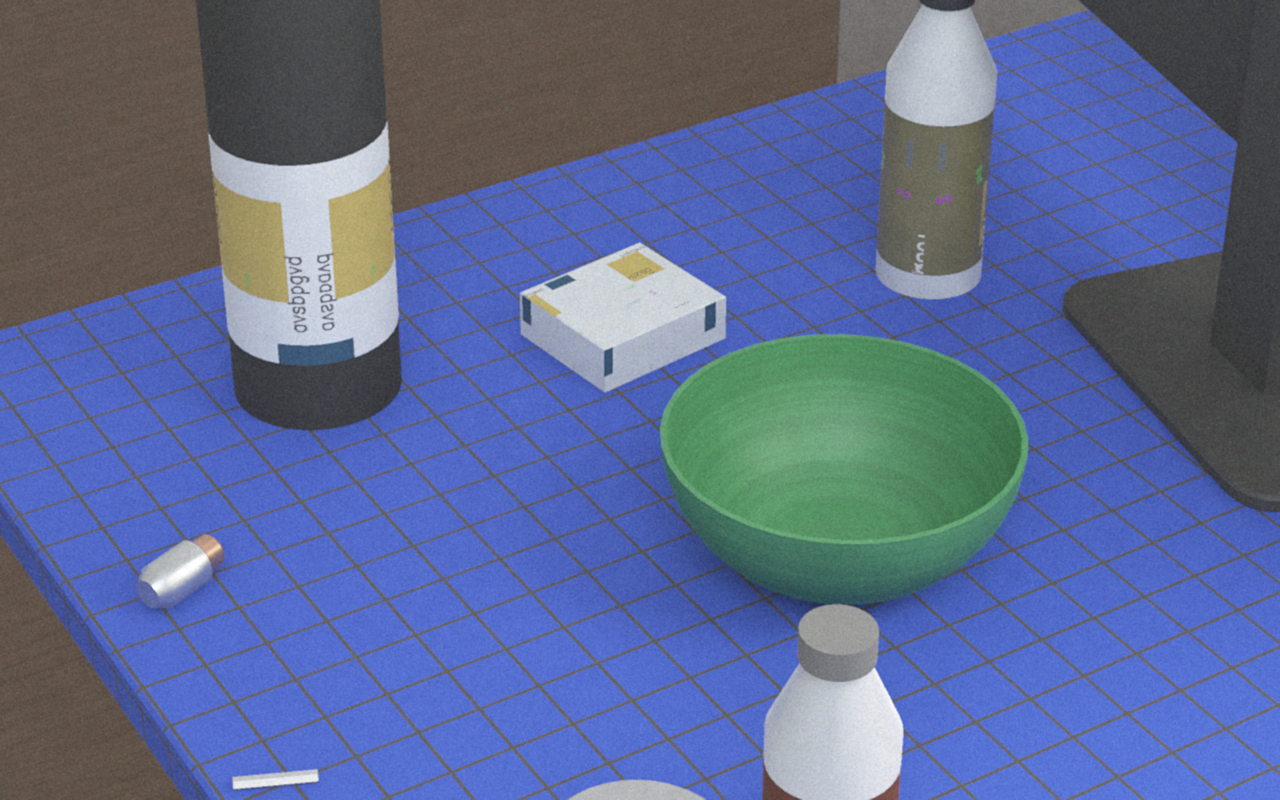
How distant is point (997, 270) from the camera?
1.55 meters

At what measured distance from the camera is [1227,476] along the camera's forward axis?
1.37m

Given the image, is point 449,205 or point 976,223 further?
point 449,205

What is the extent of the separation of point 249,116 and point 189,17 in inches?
100.85

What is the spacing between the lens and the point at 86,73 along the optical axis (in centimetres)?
368.3

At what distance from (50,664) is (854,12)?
1043mm

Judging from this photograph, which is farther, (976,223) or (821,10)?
(821,10)

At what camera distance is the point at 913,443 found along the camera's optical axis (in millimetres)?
1370

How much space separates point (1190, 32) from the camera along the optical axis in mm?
1485

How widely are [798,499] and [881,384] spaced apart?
0.07 metres

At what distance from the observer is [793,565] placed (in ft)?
4.08

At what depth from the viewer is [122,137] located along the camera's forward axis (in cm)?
353.7

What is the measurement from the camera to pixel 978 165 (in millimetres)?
1492

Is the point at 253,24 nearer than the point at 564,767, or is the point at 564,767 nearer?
the point at 564,767

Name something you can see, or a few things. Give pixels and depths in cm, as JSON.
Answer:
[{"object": "bowl", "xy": [842, 464], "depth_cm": 137.7}, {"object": "bottle", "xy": [833, 716], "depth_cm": 103.9}]

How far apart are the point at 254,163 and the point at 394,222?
0.26m

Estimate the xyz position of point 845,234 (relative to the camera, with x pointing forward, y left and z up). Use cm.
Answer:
(158.7, -11.7, 9.5)

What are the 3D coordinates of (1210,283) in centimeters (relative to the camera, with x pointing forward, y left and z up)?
(152.4, -31.3, 6.4)
